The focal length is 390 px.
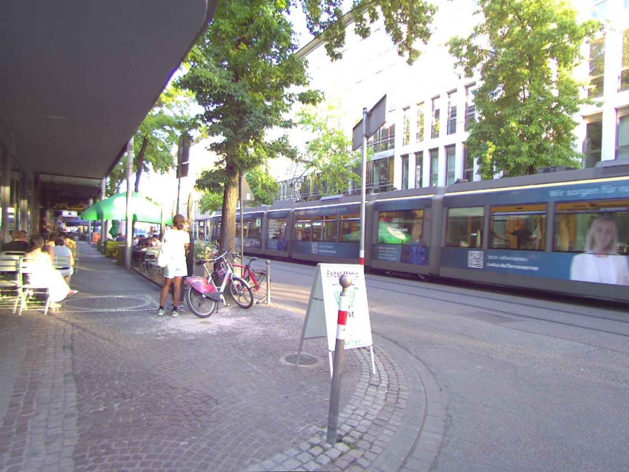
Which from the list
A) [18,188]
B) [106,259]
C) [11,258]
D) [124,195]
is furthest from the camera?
[106,259]

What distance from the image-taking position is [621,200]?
11.1 m

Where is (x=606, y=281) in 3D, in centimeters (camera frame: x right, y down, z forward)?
(675, 101, 925)

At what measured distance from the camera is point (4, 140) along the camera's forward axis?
8.33 m

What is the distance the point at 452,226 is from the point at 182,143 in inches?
350

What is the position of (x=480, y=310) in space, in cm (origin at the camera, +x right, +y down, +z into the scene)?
(352, 151, 837)

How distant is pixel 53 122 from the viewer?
812cm

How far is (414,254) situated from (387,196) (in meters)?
2.61

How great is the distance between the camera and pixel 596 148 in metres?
18.8

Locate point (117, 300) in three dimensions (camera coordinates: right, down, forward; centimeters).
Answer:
(-378, 119, 728)

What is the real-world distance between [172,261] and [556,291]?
35.5 feet

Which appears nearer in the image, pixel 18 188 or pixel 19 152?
pixel 19 152

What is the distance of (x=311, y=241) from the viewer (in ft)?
64.6

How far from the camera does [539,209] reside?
34.7 feet

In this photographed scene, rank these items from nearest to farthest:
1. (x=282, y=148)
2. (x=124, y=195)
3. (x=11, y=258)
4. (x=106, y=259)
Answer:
(x=11, y=258) < (x=282, y=148) < (x=124, y=195) < (x=106, y=259)

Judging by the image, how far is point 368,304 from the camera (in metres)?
8.64

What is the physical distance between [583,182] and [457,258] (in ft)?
13.1

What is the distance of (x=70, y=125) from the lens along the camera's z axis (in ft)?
27.2

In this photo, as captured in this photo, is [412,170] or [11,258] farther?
[412,170]

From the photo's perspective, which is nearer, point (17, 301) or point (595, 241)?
point (17, 301)

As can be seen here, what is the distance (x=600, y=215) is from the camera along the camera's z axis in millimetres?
9498

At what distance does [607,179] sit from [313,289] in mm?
8659

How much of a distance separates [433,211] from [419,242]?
46.3 inches
